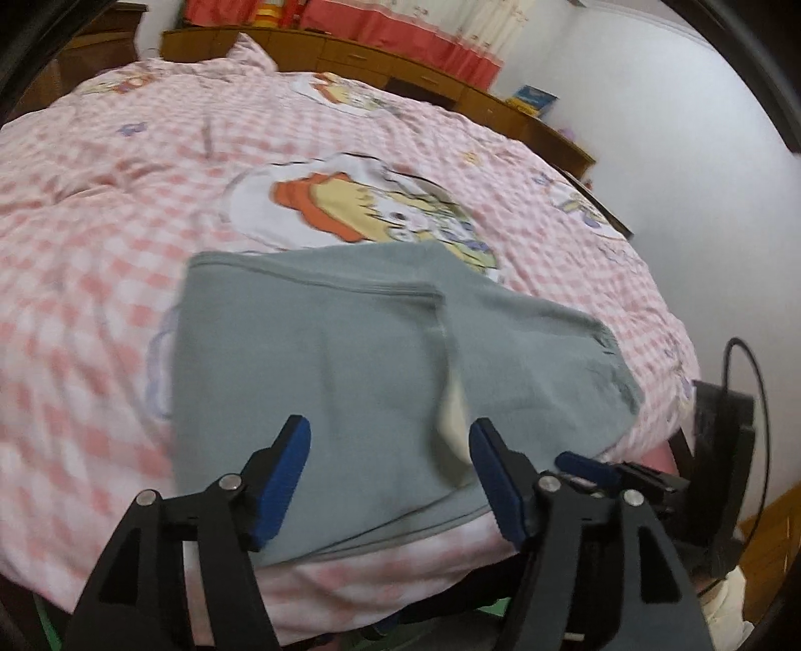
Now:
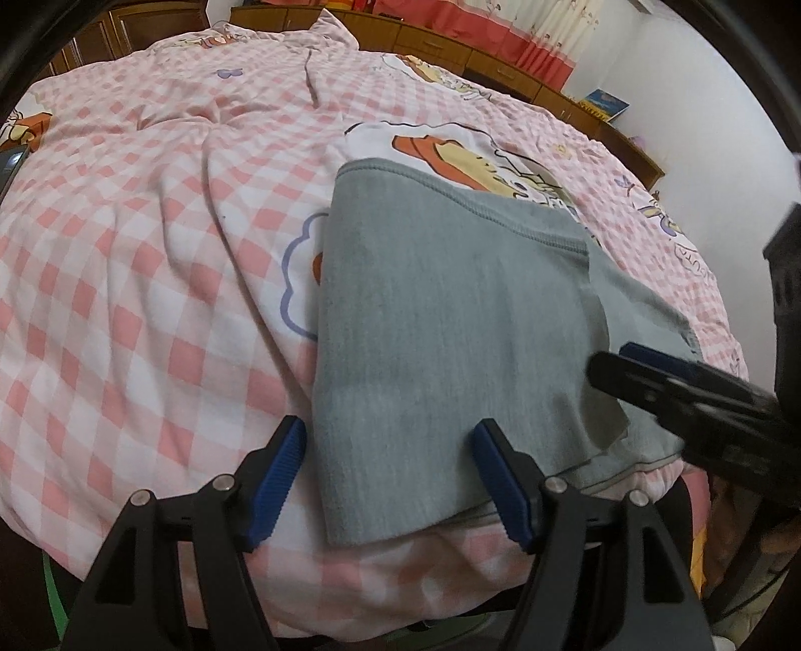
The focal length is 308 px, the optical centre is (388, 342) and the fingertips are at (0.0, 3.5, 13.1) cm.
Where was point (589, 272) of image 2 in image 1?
[443, 310]
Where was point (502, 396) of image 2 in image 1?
[328, 457]
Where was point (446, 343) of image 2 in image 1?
[268, 419]
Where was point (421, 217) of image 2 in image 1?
[245, 303]
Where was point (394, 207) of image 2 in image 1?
[219, 300]
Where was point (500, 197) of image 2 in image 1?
[354, 245]
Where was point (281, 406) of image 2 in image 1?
[160, 472]
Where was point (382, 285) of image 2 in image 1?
[208, 377]
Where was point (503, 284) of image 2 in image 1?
[330, 351]
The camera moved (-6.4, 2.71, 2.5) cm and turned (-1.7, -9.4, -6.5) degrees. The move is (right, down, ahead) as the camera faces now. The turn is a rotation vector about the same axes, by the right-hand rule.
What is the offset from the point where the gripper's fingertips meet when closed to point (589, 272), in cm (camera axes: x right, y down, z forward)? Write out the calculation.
Match in image 1: (443, 310)
Lens distortion: too large to triangulate
Estimated depth ≈ 20.1 cm
Right of the camera ≈ 15.9 cm
Down from the camera ≈ -5.5 cm
From the fingertips = (right, down, depth) - fingertips = (15.9, -5.5, 20.1) - (0.0, 3.5, 13.1) = (15.9, -9.0, 7.0) cm
Between the fingers? no
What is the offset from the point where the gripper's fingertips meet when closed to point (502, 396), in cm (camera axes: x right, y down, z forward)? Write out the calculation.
Match in image 1: (328, 457)
Lens distortion: too large to triangulate
Estimated depth ≈ 13.1 cm
Right of the camera ≈ 5.2 cm
Down from the camera ≈ 2.5 cm
From the fingertips = (right, down, depth) - fingertips = (5.2, 2.5, 13.1) - (0.0, 3.5, 13.1) = (5.2, -1.0, 0.0) cm
Between the fingers? no
